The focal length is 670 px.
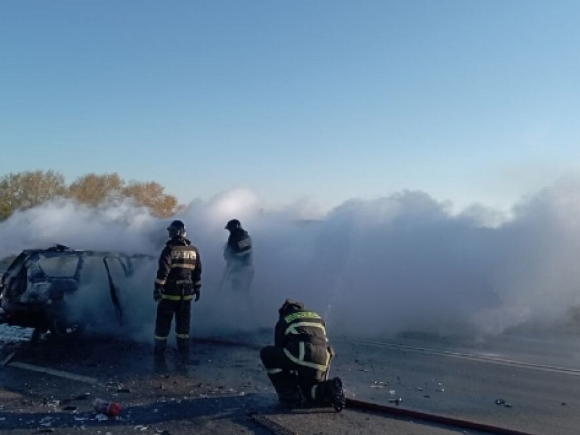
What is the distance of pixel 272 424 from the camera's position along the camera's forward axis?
6.06 m

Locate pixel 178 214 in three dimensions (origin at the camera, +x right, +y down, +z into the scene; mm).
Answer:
(-2744, -80, 16468)

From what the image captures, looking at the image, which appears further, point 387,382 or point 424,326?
point 424,326

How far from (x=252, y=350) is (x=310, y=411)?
12.3 feet

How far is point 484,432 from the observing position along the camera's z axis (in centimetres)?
608

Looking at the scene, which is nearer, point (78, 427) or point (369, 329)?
point (78, 427)

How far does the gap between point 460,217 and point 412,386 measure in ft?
23.1

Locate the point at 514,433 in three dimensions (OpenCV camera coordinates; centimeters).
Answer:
(200, 193, 594)

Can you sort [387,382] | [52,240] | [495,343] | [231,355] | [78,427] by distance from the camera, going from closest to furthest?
[78,427] → [387,382] → [231,355] → [495,343] → [52,240]

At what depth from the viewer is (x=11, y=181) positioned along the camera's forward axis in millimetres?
40500

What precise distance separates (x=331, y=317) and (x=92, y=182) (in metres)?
33.4

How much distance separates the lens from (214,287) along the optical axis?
43.3 feet

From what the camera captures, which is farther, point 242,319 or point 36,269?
point 242,319

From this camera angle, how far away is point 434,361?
9.80 meters

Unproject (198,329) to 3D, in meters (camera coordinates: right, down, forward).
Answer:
(-1.65, 2.01, 12.09)

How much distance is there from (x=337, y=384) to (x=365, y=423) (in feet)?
1.74

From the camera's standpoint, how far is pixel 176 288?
9649mm

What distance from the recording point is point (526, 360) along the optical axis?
33.2 ft

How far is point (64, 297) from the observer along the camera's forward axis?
33.9 feet

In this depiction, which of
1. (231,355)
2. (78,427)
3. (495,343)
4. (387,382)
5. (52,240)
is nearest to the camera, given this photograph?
(78,427)

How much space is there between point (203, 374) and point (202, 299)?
4435 mm

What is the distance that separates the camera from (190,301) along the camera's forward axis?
9.94 m

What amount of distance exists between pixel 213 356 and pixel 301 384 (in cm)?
313
